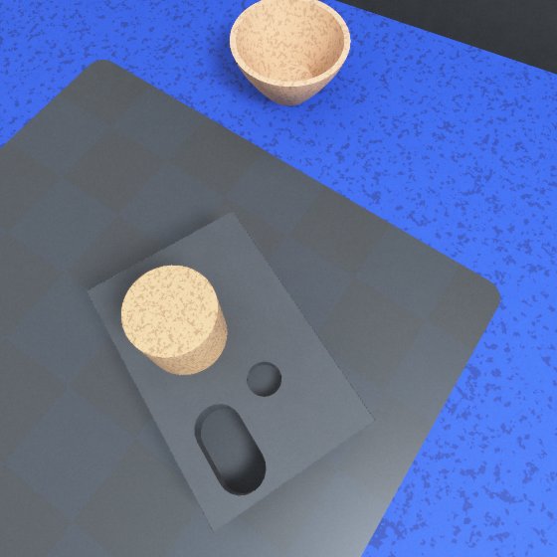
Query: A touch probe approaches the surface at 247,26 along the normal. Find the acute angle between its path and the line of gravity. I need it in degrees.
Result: 72
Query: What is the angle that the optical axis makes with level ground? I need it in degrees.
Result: 69
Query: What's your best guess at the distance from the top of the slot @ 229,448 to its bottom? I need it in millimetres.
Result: 24
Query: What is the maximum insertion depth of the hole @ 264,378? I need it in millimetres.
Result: 10
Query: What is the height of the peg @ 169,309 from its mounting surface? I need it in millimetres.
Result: 47
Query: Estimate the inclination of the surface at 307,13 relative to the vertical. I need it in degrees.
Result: 20
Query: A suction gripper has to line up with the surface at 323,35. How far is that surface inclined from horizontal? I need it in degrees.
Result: 65
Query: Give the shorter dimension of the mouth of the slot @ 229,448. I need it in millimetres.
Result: 27
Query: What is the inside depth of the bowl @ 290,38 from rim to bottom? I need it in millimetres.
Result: 44
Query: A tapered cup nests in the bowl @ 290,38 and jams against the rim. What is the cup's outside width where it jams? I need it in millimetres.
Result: 83
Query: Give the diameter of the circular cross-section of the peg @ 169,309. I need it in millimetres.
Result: 48
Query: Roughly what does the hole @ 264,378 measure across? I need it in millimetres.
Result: 20
